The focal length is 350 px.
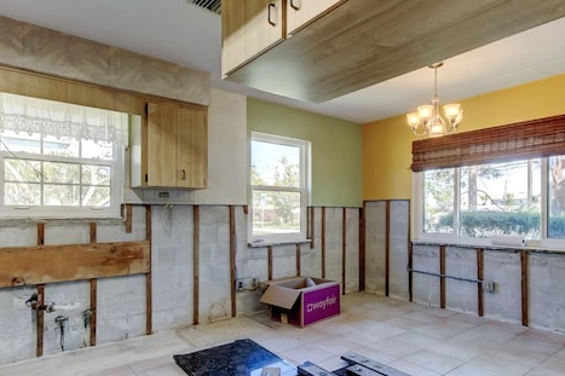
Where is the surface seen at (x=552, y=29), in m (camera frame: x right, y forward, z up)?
(2.14, 2.88, 1.26)

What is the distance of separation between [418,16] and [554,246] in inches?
147

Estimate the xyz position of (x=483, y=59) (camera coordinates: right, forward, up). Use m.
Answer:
(1.92, 3.44, 1.22)

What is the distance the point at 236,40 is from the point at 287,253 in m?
3.47

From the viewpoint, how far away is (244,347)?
3.22 m

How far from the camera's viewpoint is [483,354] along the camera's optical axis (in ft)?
10.5

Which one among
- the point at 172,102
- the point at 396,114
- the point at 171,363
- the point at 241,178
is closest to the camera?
the point at 171,363

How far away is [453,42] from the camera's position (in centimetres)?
161

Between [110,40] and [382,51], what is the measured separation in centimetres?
253

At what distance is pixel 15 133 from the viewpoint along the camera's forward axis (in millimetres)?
2986

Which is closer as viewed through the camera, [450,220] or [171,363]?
[171,363]

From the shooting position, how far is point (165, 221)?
12.5ft

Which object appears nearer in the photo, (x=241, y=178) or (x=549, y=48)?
(x=549, y=48)

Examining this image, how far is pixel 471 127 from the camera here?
4.56 meters

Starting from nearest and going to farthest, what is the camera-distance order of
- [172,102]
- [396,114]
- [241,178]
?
[172,102], [241,178], [396,114]

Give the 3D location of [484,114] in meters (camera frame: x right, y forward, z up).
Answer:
(2.51, 4.45, 0.91)

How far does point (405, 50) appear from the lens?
1669 mm

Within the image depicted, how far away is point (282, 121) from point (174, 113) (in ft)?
5.86

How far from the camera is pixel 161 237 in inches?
148

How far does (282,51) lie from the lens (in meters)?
1.67

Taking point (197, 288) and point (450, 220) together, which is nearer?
point (197, 288)

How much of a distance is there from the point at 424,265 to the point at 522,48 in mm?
2934

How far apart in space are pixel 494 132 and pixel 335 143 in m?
2.12
